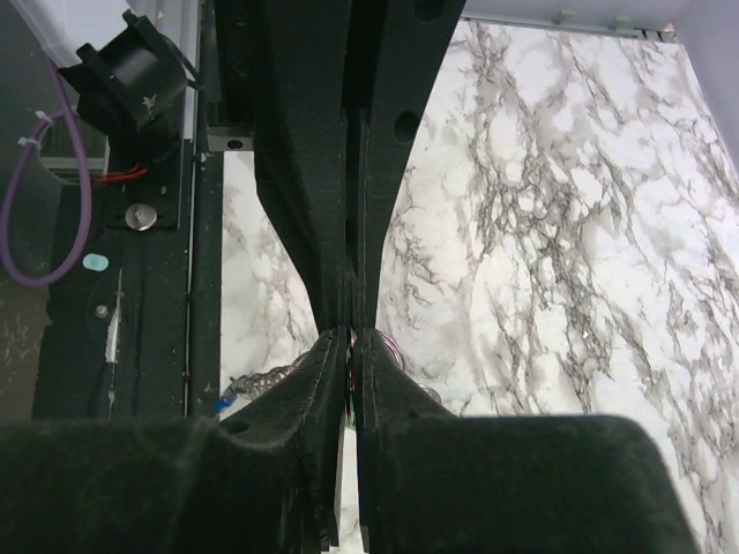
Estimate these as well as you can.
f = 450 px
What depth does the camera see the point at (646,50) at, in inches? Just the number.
27
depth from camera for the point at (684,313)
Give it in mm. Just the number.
551
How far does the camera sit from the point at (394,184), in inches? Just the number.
6
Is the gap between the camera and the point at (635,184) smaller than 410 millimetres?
No.
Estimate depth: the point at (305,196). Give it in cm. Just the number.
14
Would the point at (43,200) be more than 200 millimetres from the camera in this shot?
Yes.
